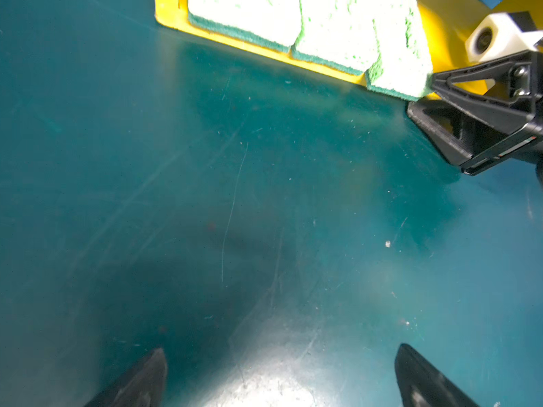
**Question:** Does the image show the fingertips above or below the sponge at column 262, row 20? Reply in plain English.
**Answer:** In the image, the fingertips are below the sponge at column 262, row 20.

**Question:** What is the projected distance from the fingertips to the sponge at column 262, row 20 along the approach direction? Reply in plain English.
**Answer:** Depth-wise, along the approach, the sponge at column 262, row 20 lies in front of the fingers by 117 mm.

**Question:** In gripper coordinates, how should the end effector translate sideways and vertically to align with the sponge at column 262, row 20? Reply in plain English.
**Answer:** The sideways and vertical offset from the gripper's axis to the sponge at column 262, row 20 is 9 mm left and 126 mm up.

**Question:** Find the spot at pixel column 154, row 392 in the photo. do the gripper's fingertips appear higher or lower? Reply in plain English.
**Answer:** The gripper's fingertips are higher in the photo.

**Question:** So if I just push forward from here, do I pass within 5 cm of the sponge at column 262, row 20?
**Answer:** no

